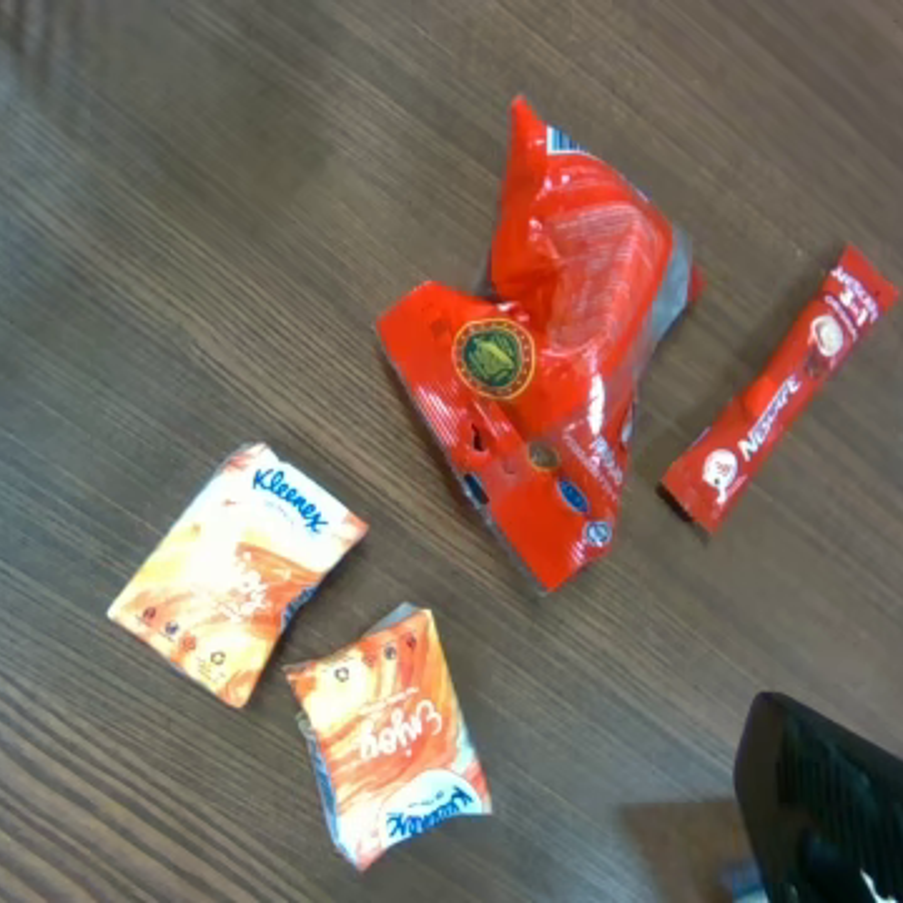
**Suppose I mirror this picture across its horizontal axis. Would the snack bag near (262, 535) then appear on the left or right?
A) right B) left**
B)

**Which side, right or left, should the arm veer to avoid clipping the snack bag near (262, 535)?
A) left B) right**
B)

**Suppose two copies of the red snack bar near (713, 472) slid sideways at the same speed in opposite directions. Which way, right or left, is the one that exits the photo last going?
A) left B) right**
A)

